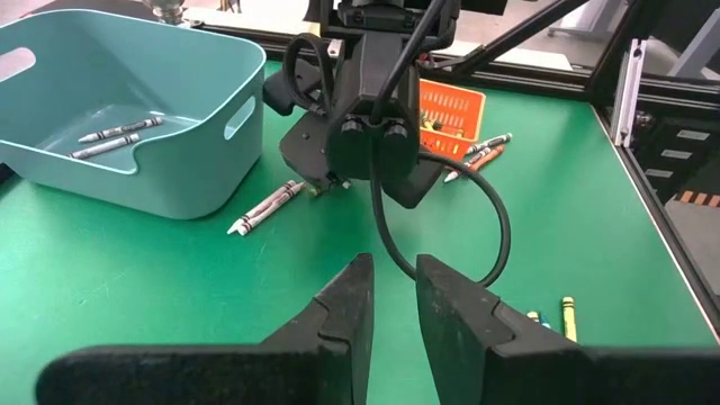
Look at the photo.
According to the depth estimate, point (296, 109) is 0.51 meters from the camera.
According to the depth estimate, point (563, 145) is 0.50 meters from the camera.
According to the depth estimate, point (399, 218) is 0.39 meters from the camera.
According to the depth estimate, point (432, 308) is 0.09 meters from the camera.
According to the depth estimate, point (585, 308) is 0.33 meters from the camera.
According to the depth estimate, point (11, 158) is 0.34 meters from the camera.
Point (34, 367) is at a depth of 0.27 meters.
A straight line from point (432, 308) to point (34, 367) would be 0.33 meters long.
